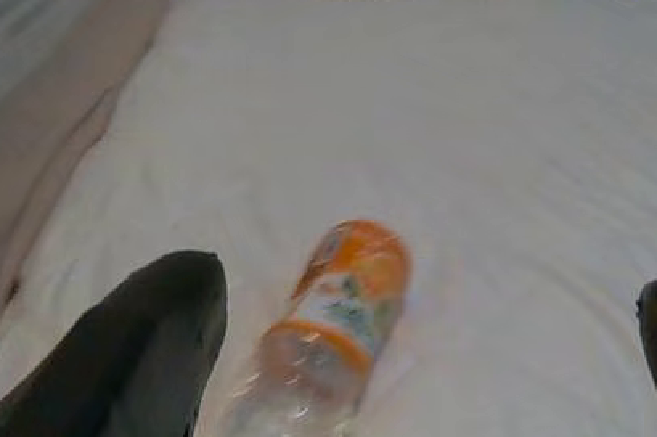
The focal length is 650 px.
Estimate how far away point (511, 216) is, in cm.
48.9
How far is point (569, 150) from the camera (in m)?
0.581
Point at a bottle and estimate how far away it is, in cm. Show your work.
Location: (314, 379)
Opposite edges: (251, 364), (356, 412)
Size in pixels = sqrt((356 - 251)^2 + (412 - 364)^2) = 115 px
Actual size: about 5.8 cm
Distance from the camera = focal length * actual size / size in pixels = 650 * 5.8 / 115 = 32.8 cm
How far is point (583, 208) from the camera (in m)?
0.499
